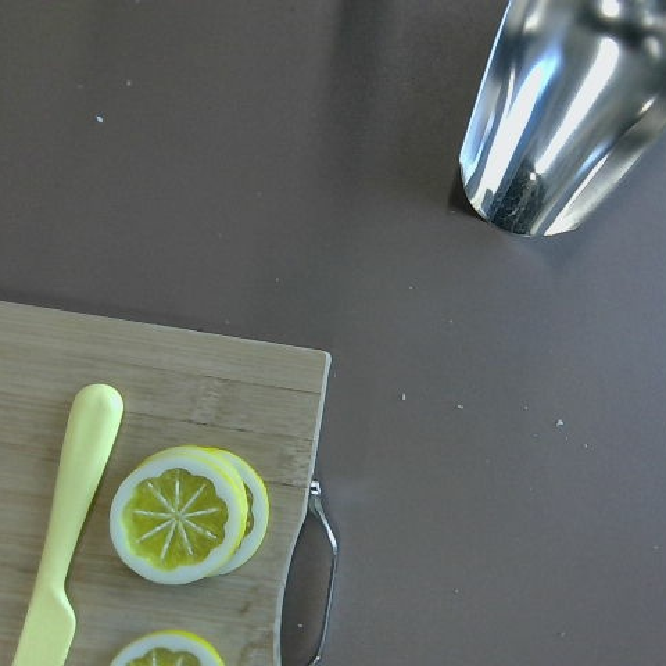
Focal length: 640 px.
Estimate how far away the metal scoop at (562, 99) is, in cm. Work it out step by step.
Actual size ≈ 9.4 cm
Edges: (484, 75), (661, 131)
Size in the image = √((661 − 484)² + (131 − 75)²) = 186 px
Distance = focal length × actual size ÷ size in the image = 640 × 9.4 ÷ 186 = 32.3 cm
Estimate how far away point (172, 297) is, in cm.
32.0
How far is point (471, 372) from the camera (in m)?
0.33
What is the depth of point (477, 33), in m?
0.33
